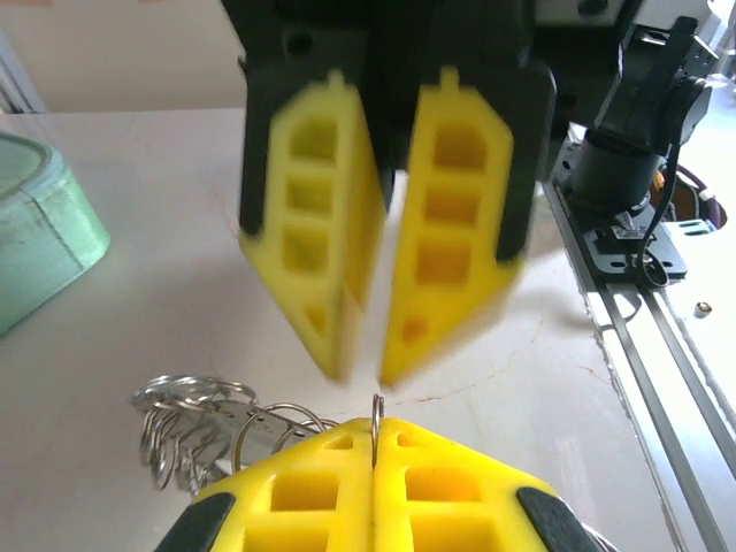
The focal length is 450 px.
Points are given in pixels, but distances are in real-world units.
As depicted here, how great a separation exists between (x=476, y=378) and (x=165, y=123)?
20.19 inches

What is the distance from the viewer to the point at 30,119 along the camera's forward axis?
0.61m

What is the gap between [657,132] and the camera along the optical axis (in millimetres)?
313

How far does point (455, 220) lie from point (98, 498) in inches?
10.37

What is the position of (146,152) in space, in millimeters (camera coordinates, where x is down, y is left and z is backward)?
(-145, 261, -528)

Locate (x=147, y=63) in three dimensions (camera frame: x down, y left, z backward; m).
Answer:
(-0.310, 0.324, -0.656)

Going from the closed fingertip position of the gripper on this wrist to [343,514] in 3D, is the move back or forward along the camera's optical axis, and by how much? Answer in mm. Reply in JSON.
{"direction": "back", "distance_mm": 33}

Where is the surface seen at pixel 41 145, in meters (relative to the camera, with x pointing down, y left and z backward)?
(-0.103, 0.259, -0.355)

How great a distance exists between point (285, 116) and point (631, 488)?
0.839 feet

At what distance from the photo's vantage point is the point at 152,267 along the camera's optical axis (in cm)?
38.2

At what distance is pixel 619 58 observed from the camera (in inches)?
4.26

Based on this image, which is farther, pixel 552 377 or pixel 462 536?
pixel 552 377

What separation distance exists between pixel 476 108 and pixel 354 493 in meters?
0.07

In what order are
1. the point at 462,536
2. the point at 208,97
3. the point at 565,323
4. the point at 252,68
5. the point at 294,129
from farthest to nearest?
the point at 208,97
the point at 565,323
the point at 252,68
the point at 294,129
the point at 462,536

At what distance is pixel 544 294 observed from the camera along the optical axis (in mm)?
336

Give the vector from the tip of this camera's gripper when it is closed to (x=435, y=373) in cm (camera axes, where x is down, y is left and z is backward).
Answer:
(2.8, -4.2, -20.0)

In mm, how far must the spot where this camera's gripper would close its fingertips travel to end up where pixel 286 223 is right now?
50

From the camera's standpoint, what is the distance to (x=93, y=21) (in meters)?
0.62

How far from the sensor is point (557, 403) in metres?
0.27

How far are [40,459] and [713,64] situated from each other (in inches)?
19.54

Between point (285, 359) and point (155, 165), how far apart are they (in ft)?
1.06

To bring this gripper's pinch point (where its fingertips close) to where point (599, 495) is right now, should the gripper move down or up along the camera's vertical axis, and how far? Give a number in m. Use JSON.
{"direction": "down", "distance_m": 0.080}

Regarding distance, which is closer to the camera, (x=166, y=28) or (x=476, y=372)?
(x=476, y=372)

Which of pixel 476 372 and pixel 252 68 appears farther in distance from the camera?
pixel 476 372

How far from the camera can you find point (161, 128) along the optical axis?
57.1 cm

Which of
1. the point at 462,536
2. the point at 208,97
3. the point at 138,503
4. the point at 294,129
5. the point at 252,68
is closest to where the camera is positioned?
the point at 462,536

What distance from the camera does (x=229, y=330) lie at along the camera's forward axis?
0.33 meters
